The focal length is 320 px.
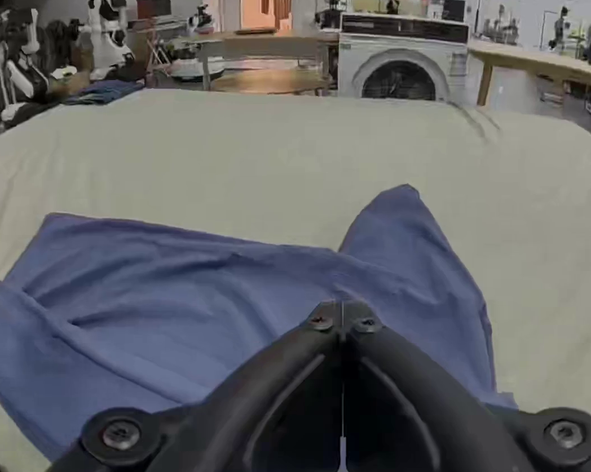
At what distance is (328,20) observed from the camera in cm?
229.2

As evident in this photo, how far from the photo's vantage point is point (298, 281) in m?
0.34

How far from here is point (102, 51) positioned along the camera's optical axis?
302.7cm

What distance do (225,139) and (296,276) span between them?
0.46m

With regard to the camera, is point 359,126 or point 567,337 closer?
point 567,337

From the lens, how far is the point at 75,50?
10.751 ft

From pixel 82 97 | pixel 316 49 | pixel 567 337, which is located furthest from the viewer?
pixel 316 49

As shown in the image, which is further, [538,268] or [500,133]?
[500,133]

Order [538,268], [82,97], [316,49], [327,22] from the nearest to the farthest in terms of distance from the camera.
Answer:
[538,268]
[82,97]
[316,49]
[327,22]

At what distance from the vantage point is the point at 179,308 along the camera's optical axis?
0.32 meters

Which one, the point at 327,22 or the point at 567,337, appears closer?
the point at 567,337

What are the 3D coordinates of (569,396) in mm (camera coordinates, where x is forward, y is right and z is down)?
(201, 235, 168)

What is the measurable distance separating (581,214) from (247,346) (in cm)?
54.9

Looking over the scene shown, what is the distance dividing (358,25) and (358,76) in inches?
9.35

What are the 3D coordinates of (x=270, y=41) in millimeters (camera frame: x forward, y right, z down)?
(1363, -146, -934)

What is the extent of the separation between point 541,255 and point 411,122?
0.52 meters

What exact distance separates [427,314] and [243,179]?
0.38 m

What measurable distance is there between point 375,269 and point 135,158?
1.795 feet

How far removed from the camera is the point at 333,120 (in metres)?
0.77

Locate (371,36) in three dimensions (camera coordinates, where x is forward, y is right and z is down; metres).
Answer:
(1.140, 0.311, -0.837)

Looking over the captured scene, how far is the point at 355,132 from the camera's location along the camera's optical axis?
70.4cm

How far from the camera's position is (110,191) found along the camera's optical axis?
1.689 feet

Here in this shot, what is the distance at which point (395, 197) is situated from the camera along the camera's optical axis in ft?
1.32
